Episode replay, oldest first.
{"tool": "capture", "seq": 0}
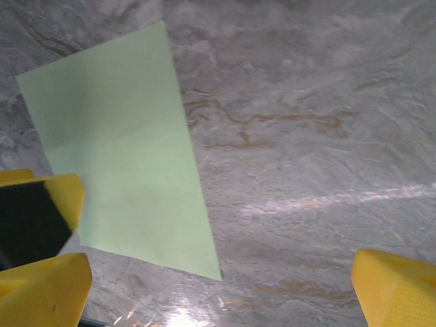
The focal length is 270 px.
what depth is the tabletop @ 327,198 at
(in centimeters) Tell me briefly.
Looks like 15.1 cm.
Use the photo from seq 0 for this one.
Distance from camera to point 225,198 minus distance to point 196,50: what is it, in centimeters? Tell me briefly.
2.9 cm farther.
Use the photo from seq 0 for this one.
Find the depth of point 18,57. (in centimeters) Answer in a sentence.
Its depth is about 24.8 cm.
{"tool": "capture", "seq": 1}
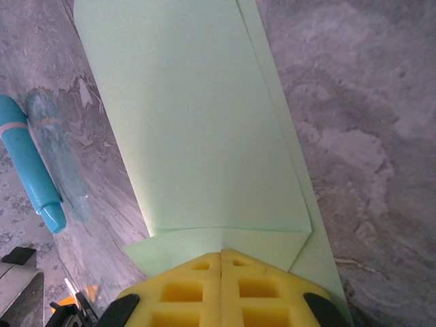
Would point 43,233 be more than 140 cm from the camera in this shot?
no
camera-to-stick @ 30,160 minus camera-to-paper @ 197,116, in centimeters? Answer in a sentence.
That's about 27.9 cm.
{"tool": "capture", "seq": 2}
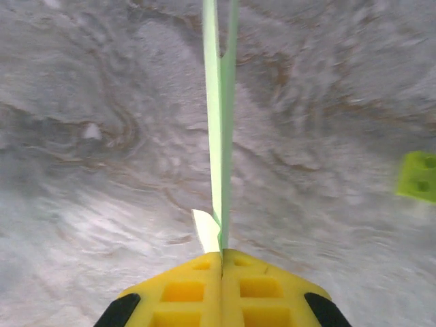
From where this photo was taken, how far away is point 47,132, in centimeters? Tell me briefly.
Somewhere near 30.0 cm.
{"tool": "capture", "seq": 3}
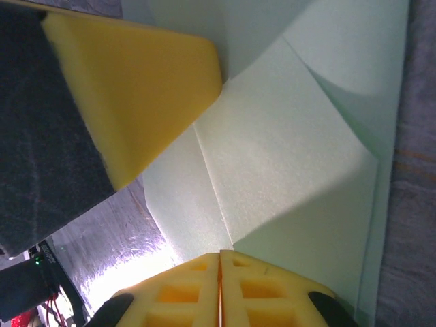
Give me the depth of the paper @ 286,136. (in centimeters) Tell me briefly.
Roughly 6.7 cm from the viewpoint.
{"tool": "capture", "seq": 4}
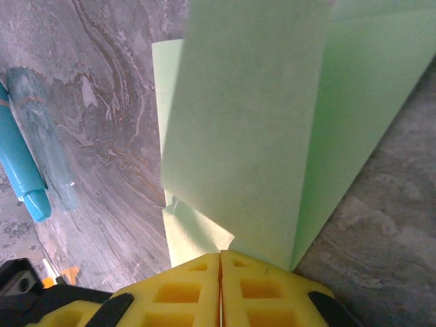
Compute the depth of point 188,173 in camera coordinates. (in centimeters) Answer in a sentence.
It's about 9.6 cm away.
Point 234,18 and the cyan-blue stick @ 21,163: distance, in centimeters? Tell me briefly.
Looks like 36.8 cm.
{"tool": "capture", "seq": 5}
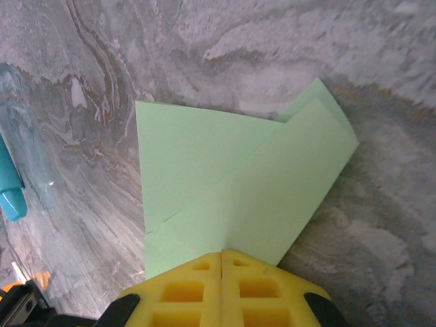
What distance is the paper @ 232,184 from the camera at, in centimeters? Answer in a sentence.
I'd say 8.2 cm.
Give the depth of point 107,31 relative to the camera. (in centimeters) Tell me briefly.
About 11.9 cm from the camera.
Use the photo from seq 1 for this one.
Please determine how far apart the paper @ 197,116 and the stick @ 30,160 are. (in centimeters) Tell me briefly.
Roughly 37.6 cm in a straight line.
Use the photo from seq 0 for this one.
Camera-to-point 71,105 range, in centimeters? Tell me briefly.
Looks like 23.4 cm.
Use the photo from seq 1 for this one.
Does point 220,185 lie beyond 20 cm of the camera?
no
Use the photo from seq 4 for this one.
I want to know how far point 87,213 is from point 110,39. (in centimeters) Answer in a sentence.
That's roughly 15.6 cm.
